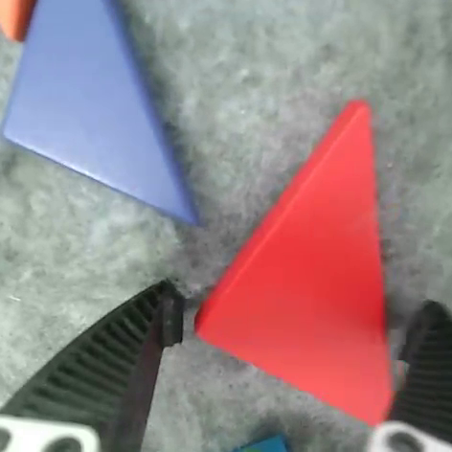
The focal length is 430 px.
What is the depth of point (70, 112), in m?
0.09
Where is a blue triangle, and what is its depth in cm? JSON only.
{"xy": [92, 107], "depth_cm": 9.1}
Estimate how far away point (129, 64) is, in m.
0.09
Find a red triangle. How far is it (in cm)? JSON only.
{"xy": [322, 270], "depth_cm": 10.5}
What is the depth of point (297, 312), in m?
0.11
